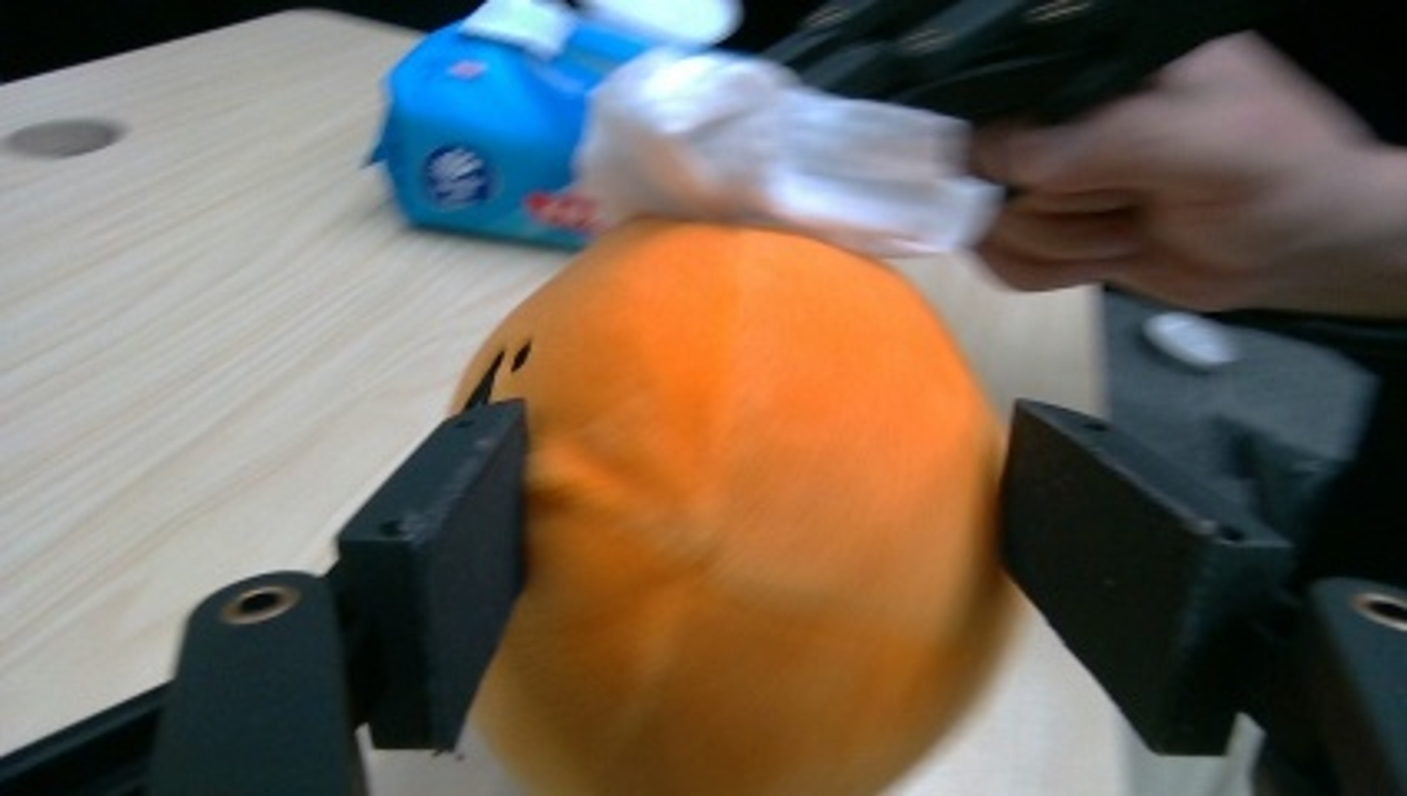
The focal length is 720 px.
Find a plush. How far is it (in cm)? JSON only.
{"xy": [754, 638], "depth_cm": 8.2}
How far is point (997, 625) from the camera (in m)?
0.098
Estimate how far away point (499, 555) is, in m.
0.082
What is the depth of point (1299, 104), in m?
0.173
